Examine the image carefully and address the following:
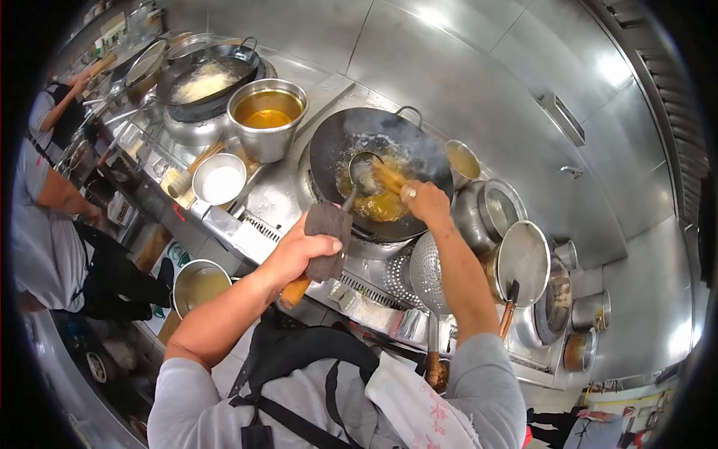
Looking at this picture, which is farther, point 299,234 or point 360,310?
point 360,310

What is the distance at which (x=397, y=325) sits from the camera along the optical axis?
62.3cm

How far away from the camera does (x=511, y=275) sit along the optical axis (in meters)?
0.655

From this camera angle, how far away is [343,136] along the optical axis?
684mm

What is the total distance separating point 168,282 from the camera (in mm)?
1091

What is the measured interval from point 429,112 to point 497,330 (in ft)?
3.330

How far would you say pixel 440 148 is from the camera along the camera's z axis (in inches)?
28.60

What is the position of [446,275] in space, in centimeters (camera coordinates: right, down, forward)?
(15.6, 8.7, 41.5)

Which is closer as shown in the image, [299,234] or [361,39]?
[299,234]

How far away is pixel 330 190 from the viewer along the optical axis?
615 millimetres

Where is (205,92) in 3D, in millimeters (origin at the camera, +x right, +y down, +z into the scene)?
(-580, -502, 577)

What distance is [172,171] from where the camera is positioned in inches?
22.80

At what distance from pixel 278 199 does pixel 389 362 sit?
0.618 meters

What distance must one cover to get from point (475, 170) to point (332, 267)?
82.3cm

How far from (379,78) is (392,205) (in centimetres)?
71.4

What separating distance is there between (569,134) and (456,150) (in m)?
0.590

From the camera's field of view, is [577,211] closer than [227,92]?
No

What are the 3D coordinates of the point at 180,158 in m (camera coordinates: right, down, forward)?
(-0.719, -0.278, 0.648)

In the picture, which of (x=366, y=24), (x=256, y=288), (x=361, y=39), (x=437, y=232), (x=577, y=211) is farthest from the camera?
(x=577, y=211)

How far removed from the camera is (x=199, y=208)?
1.928 ft

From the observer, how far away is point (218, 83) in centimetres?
60.3

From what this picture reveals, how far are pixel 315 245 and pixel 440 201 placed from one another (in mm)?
296

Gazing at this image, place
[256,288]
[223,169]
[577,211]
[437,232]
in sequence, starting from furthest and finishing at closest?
[577,211] > [223,169] > [437,232] > [256,288]
